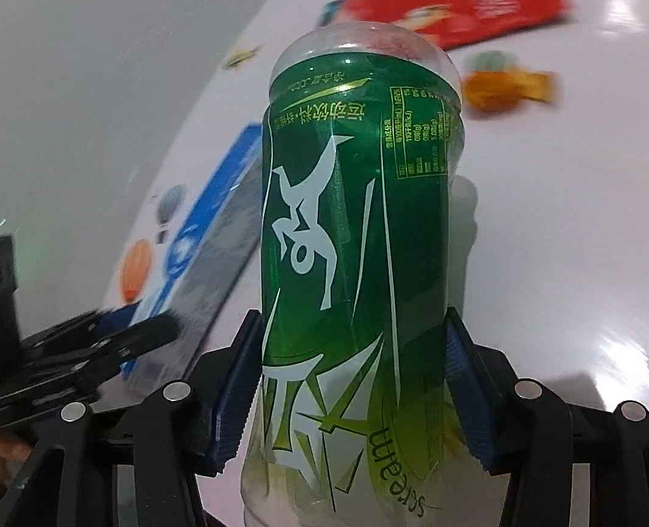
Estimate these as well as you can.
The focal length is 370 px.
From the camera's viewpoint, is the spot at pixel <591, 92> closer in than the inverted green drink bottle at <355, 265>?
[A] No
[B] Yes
[A]
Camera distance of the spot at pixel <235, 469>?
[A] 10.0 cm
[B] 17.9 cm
[B]
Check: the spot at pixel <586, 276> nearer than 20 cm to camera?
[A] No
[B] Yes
[B]
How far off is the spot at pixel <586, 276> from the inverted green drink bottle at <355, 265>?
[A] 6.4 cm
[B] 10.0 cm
[B]
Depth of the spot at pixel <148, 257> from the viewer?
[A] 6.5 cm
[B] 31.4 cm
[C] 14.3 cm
[B]
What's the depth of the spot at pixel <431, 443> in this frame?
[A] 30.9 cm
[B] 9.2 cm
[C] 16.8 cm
[B]
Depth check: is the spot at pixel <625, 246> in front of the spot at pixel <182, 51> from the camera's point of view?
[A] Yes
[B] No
[A]
